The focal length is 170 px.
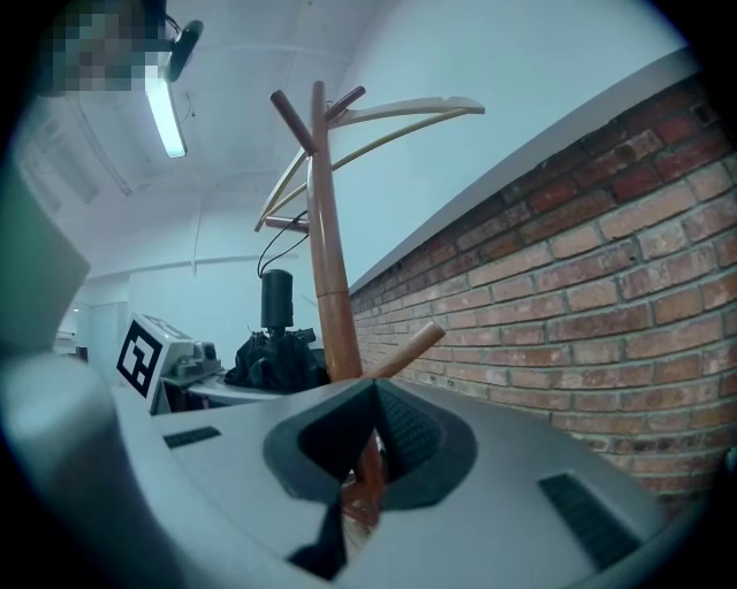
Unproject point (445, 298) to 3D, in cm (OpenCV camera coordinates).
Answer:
(24.9, 2.0, 57.8)

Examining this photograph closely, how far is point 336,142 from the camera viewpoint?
111.4 centimetres

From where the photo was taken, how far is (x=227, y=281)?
158.5 centimetres

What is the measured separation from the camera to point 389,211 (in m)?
0.593

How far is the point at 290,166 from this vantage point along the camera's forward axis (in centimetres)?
27.4

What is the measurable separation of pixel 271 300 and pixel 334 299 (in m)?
0.067

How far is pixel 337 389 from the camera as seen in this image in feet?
0.299

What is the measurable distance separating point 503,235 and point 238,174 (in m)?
2.701

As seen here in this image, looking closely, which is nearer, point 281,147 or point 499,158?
point 499,158

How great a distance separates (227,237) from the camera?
1658 mm

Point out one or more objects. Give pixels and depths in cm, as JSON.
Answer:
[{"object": "umbrella", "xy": [273, 352], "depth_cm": 13.6}]

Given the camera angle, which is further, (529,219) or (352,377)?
(529,219)

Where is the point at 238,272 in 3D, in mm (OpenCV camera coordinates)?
(-1502, -231, 1659)

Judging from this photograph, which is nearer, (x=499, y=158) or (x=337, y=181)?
(x=499, y=158)

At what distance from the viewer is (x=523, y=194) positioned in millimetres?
307

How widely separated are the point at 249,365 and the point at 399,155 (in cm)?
68.4

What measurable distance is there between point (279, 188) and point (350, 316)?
0.309m

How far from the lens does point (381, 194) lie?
628 mm
